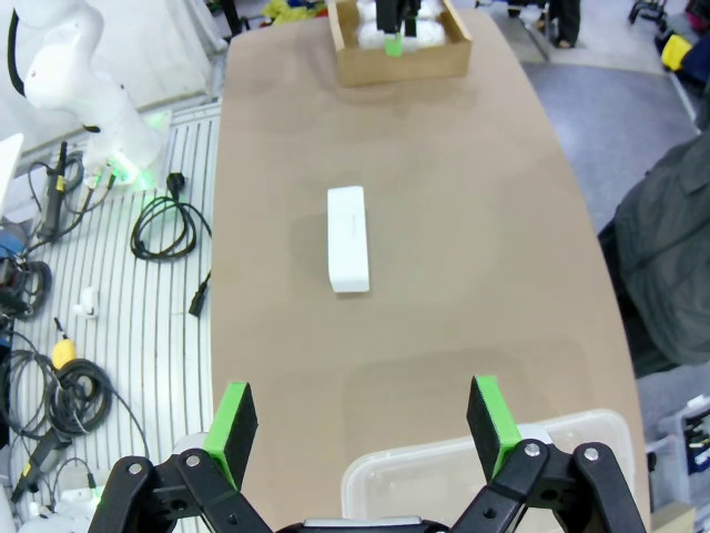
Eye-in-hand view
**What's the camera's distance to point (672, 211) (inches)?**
about 21.0 inches

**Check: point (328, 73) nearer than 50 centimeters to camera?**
no

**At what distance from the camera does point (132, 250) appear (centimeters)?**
about 73.7 centimeters

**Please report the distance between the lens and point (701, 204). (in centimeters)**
about 46.1 centimeters

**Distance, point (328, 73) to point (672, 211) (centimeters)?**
about 67.6 centimeters

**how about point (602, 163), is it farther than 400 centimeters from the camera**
no

